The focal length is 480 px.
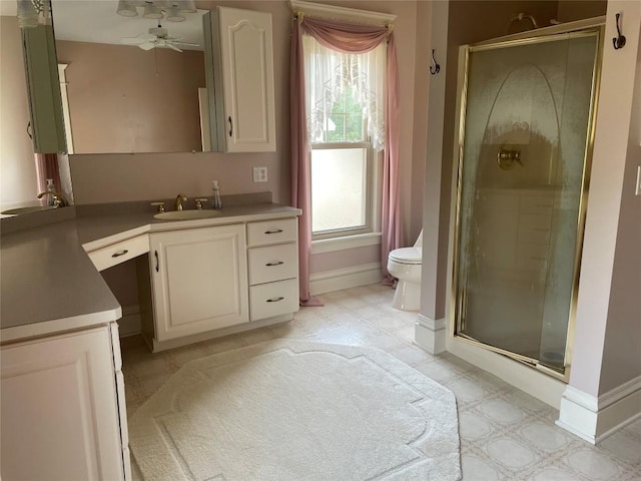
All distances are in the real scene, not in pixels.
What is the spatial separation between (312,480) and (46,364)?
109 centimetres

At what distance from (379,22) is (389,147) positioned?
0.98 metres

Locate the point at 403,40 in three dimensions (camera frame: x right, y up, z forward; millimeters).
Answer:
(687, 1662, 3979)

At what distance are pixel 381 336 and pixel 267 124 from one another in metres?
1.61

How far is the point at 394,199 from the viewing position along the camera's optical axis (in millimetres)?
4109

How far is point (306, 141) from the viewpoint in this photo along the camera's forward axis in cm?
358

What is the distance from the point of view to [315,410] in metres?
2.28

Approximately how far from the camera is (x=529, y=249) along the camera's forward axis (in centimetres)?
253

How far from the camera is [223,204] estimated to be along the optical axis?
3.40 metres

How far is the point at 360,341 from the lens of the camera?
3.07 m

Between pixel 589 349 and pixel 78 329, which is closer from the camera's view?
pixel 78 329

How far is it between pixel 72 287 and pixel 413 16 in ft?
11.8

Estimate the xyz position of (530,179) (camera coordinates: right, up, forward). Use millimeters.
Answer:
(1092, 315, 2488)

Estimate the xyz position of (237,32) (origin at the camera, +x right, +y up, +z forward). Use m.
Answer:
(-0.52, 1.32, 3.03)

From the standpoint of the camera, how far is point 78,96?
2.80m

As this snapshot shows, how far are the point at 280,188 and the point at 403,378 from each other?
1.74 metres

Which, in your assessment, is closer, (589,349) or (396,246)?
(589,349)

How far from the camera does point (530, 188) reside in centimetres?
249

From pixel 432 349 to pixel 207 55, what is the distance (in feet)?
7.70

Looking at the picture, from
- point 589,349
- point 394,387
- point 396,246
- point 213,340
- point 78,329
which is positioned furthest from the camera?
point 396,246

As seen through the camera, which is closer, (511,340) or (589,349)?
(589,349)

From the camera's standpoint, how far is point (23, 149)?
2.42 metres

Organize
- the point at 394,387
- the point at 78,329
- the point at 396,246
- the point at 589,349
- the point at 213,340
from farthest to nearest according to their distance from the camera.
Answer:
the point at 396,246
the point at 213,340
the point at 394,387
the point at 589,349
the point at 78,329
